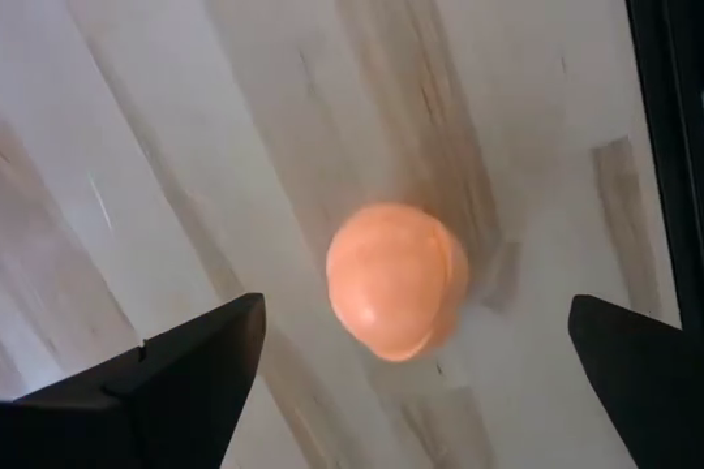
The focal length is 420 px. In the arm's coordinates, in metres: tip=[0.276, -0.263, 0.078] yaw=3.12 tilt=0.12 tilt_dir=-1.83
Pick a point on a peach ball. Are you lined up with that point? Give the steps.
Peach ball: at (395, 276)
Where the gripper would land: (408, 268)
Error right in the image ≈ -0.005 m
Error up in the image ≈ -0.003 m
Image right, in the arm's axes = (cos(yaw), sin(yaw)) = (cos(3.12), sin(3.12)) = (-1.000, 0.022)
Image up, in the arm's axes = (-sin(yaw), cos(yaw)) = (-0.022, -1.000)
Move = error right × image right + error up × image up = -0.005 × (-1.000, 0.022) + (-0.003) × (-0.022, -1.000) = (0.005, 0.003) m
Target = tip + move = (0.276, -0.263) + (0.005, 0.003) = (0.281, -0.260) m
Length of the move = √(0.005² + 0.003²) = 0.006 m
Lined up (within 0.02 m)? 0.006 < 0.02, so yes
